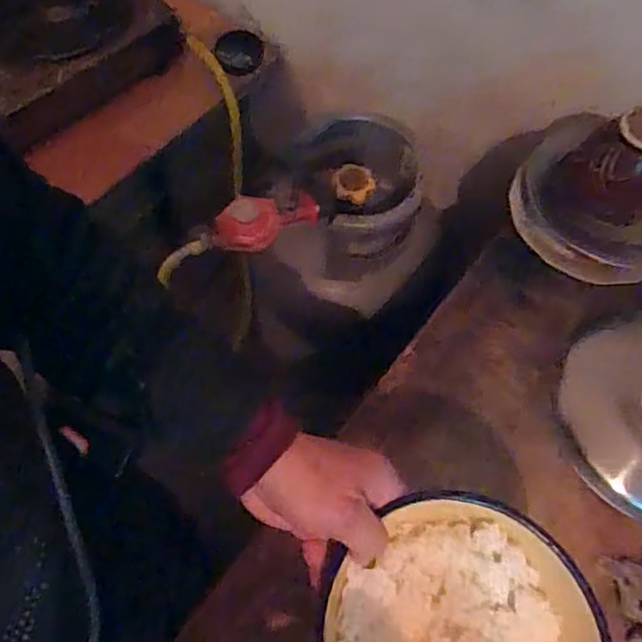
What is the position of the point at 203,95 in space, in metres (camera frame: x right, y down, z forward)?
(-0.210, -0.401, 1.009)

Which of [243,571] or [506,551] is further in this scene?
[243,571]

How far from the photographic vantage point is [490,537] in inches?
17.06

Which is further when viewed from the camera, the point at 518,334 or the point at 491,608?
the point at 518,334

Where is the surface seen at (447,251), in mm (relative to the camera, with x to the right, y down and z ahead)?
(170, -99, 842)

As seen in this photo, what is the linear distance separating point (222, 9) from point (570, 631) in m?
1.049

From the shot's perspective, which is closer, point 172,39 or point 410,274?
point 410,274

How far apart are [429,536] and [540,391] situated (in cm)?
26.4

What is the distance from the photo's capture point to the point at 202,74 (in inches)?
38.70

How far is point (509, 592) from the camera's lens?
43.2 centimetres

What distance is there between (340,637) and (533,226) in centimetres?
47.6

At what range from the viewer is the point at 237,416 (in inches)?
15.50

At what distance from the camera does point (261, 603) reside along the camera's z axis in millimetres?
531

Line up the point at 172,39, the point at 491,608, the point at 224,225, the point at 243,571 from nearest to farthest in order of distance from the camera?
the point at 491,608
the point at 243,571
the point at 224,225
the point at 172,39

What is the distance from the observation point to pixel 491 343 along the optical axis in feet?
2.168

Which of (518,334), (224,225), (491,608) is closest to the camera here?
(491,608)

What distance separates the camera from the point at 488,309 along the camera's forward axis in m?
0.676

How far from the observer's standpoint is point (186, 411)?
0.388 m

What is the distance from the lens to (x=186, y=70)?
0.995 metres

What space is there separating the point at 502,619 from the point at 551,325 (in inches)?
13.21

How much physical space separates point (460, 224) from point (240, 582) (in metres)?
0.533

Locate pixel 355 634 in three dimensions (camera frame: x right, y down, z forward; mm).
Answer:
(20, 203, 413)

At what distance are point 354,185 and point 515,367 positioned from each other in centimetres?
32.8
